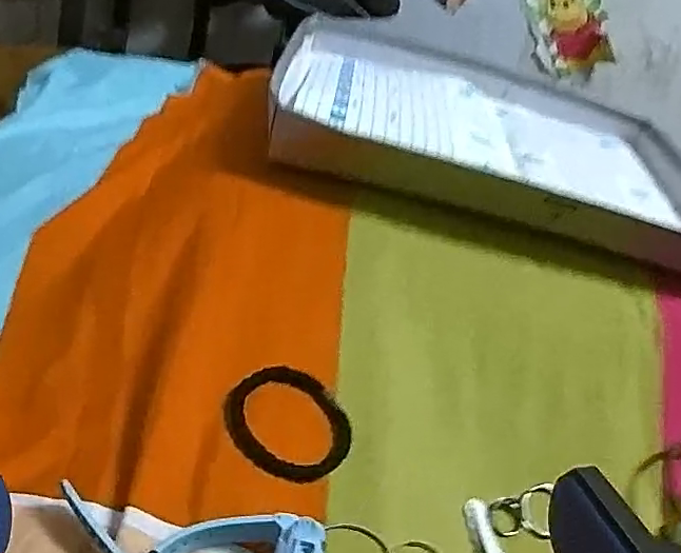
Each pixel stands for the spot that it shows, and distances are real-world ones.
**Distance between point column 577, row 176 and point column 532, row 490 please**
26.2 centimeters

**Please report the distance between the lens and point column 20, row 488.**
25.3 centimeters

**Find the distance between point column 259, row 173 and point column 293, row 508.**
20.8 centimeters

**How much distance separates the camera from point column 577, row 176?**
48.2 centimeters

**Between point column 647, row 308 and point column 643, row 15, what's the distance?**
211.5 centimeters

